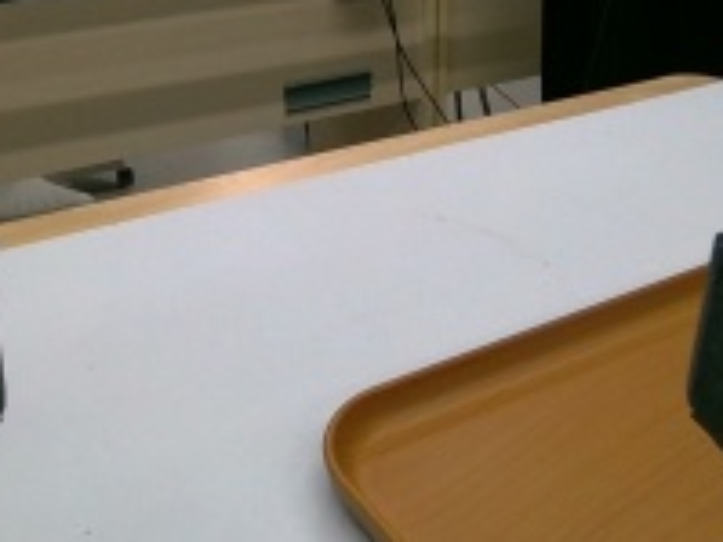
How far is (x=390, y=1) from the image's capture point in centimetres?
159.7

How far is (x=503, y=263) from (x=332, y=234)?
0.291ft

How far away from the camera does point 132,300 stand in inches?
13.80

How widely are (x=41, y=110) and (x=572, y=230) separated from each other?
1.178 metres

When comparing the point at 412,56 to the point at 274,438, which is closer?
the point at 274,438

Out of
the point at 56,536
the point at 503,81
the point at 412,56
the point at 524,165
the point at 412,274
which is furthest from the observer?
the point at 503,81

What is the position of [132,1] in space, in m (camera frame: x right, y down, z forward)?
(-0.405, -0.477, 1.334)

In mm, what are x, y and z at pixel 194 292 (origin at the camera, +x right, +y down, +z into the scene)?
(-77, 10, 357)

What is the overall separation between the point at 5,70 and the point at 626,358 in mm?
1260

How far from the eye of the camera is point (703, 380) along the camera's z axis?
10.4 cm

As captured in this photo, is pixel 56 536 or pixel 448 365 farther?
pixel 448 365

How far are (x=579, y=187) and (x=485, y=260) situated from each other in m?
0.113

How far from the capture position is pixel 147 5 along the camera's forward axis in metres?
1.351

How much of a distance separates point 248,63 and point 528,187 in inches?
44.85

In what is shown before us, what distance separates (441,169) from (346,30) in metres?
1.158

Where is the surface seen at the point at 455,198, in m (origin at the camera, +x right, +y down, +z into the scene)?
(0.052, -0.042, 0.455)

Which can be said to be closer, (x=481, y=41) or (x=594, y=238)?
(x=594, y=238)

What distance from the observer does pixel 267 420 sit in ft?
0.896

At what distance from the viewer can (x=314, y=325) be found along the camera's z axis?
1.082ft

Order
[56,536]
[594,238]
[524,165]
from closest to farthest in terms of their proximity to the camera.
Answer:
[56,536], [594,238], [524,165]

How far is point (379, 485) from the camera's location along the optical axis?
24.2 cm

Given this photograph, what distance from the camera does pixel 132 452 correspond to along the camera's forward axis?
257mm

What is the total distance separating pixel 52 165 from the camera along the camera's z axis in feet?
4.571
